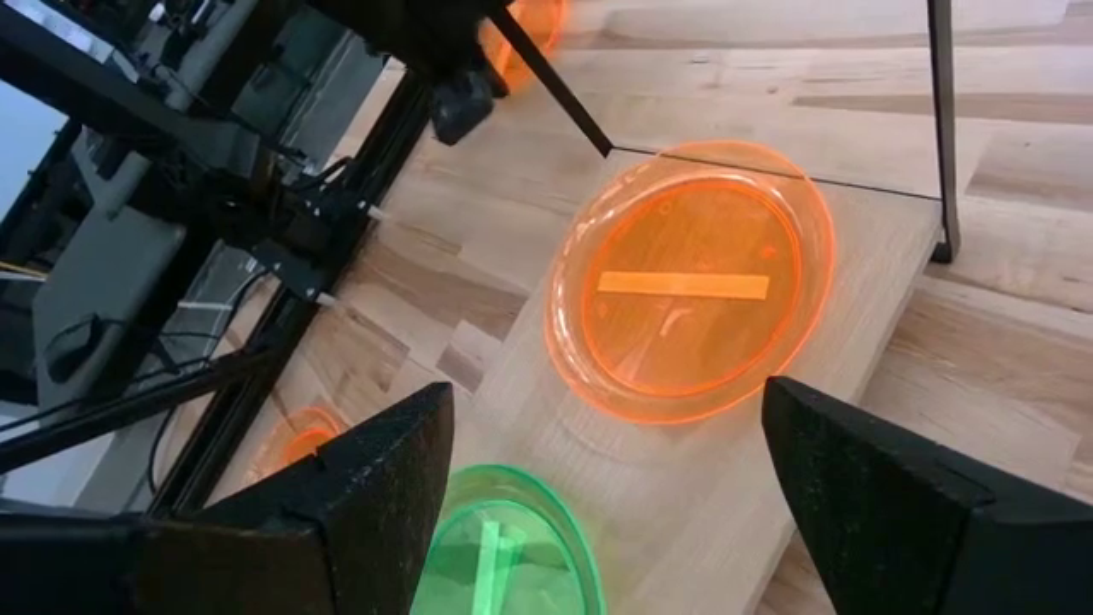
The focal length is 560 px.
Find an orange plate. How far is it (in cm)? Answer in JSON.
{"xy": [695, 262], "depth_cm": 29.5}
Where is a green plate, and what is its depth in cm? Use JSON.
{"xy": [509, 564], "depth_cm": 28.9}
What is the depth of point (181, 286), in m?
0.83
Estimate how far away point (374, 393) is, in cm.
49.1
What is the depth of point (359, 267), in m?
0.59
